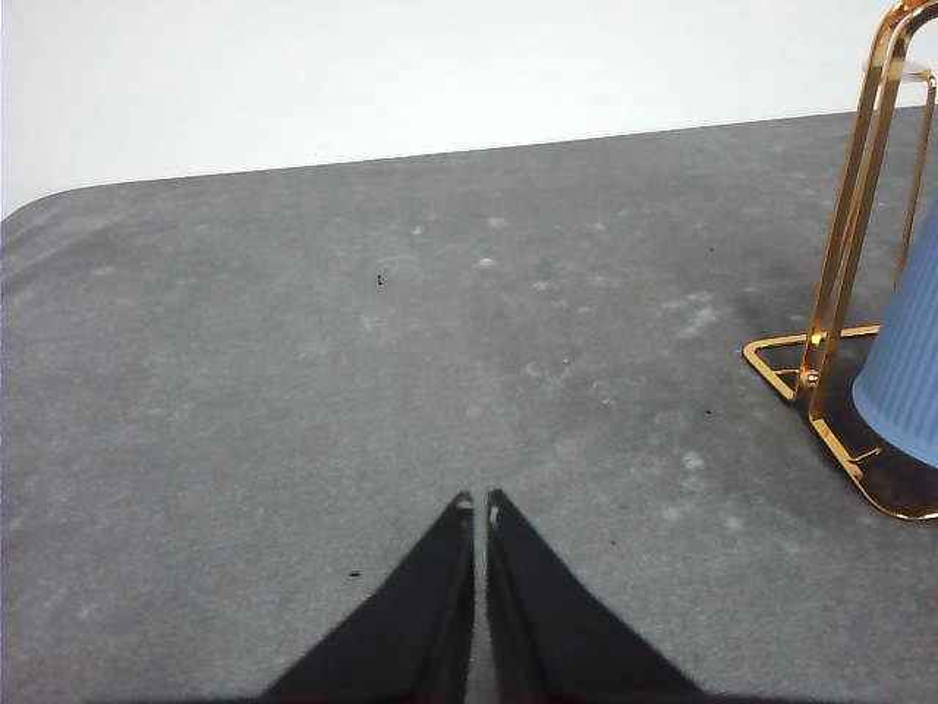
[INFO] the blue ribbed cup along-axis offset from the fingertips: 11.6 cm
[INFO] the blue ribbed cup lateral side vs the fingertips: Right
